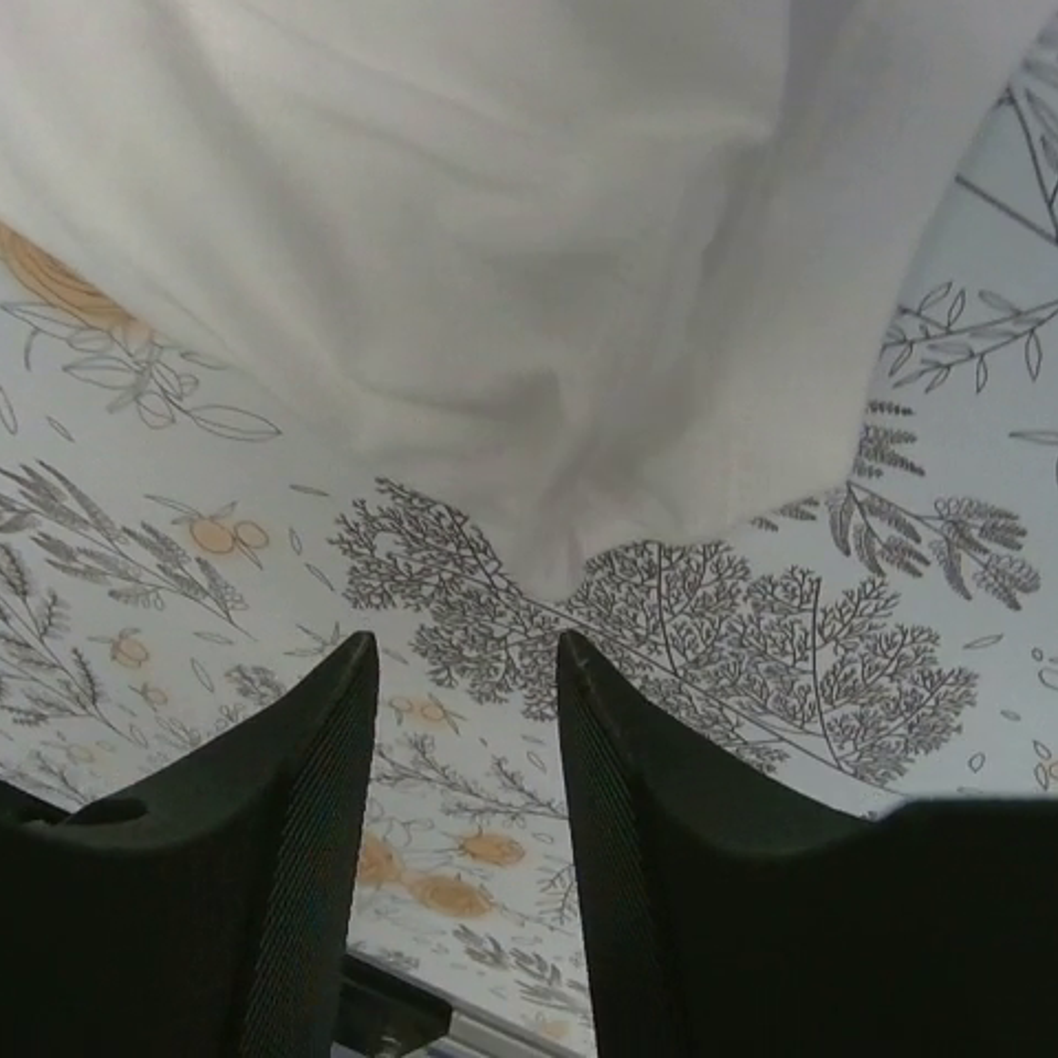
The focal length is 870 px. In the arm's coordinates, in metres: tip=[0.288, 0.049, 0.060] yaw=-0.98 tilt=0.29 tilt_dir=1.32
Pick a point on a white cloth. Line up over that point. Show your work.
White cloth: pixel (567, 254)
Spot straight below the gripper: (511, 494)
Offset right in the image ≈ 0.009 m
Offset up in the image ≈ 0.054 m
Image right, in the arm's axes = (cos(yaw), sin(yaw)) = (cos(-0.98), sin(-0.98)) = (0.557, -0.830)
Image up, in the arm's axes = (-sin(yaw), cos(yaw)) = (0.830, 0.557)
Move = offset right · image right + offset up · image up = 0.009 · (0.557, -0.830) + 0.054 · (0.830, 0.557) = (0.050, 0.023) m
Goal = tip + move = (0.288, 0.049) + (0.050, 0.023) = (0.338, 0.072) m
Distance to move = √(0.050² + 0.023²) = 0.055 m
Already lined up (within 0.02 m)? 0.055 ≥ 0.02, so no
